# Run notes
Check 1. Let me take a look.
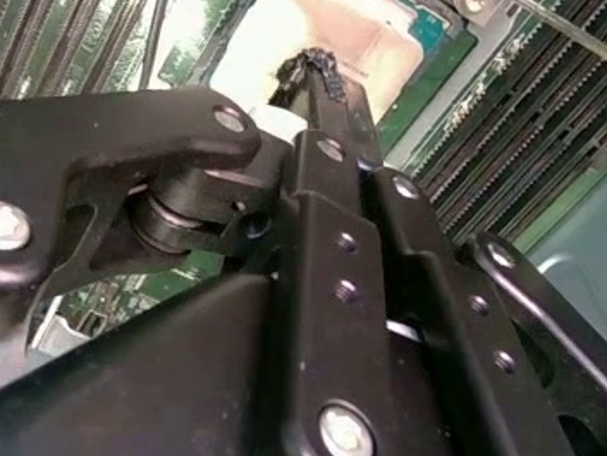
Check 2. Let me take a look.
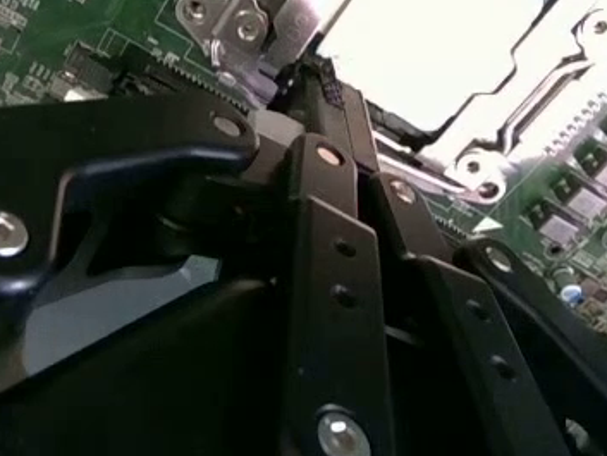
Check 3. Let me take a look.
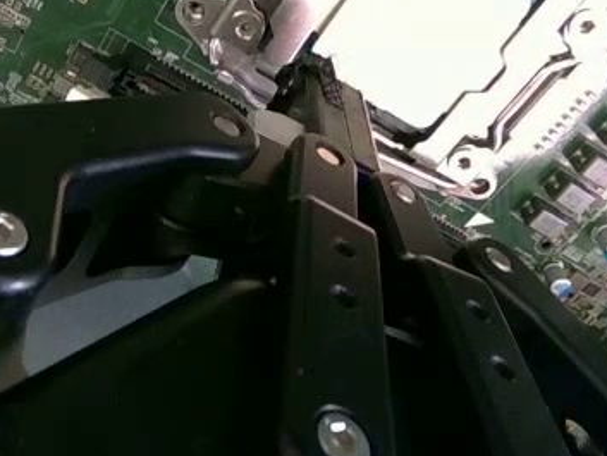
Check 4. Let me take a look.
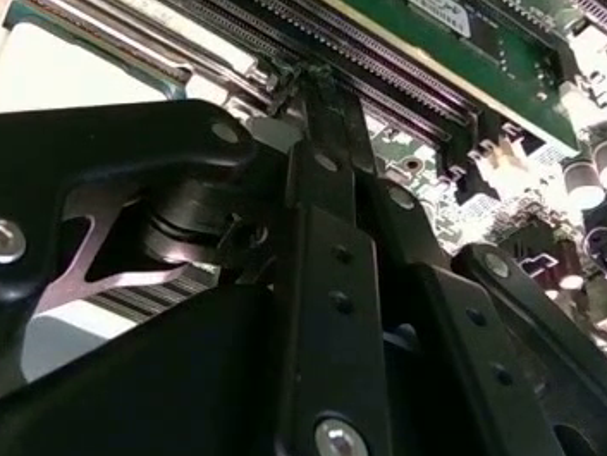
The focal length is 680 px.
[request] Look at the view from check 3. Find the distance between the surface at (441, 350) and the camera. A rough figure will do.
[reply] About 9 cm.
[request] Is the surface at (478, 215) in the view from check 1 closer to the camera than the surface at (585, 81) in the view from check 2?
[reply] No.
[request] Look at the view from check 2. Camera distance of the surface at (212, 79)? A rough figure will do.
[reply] About 17 cm.
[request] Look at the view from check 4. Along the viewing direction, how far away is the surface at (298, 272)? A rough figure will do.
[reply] About 9 cm.
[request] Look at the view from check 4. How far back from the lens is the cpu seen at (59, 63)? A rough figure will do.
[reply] About 15 cm.
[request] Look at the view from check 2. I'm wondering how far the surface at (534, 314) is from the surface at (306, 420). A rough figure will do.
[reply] About 6 cm.
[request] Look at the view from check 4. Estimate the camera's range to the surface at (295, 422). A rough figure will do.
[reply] About 7 cm.
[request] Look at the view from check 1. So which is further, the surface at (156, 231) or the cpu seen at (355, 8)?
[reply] The cpu seen at (355, 8).
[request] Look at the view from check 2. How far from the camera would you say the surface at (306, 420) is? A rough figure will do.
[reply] About 7 cm.
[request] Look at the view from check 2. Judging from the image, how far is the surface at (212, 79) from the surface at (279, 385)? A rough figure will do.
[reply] About 12 cm.
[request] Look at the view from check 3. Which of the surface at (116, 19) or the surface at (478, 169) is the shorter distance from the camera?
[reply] The surface at (116, 19).
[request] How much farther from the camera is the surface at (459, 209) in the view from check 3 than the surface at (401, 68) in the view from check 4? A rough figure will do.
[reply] 6 cm.
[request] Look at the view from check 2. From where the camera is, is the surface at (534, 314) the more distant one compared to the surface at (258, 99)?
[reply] No.
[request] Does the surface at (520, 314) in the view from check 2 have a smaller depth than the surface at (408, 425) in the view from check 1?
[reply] No.
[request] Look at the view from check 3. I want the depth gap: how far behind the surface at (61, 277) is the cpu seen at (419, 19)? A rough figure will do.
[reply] About 7 cm.
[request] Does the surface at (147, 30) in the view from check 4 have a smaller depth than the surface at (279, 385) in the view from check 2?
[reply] No.
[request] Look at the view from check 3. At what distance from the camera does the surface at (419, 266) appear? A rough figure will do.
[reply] About 10 cm.
